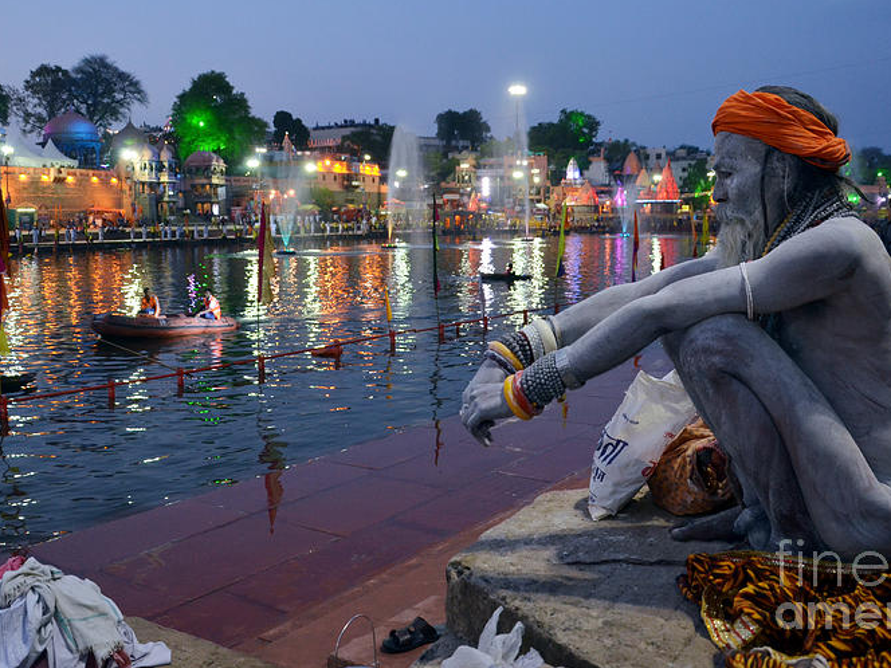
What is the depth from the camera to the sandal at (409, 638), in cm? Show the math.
Edges: (379, 650), (436, 627)
Actual span across the line of sight ~ 28.8 cm
Span in pixels = sqrt((436 - 379)**2 + (650 - 627)**2) = 61 px
Focal length ~ 790 px
Distance from the camera = focal length * actual span / span in pixels = 790 * 28.8 / 61 = 373.0 cm
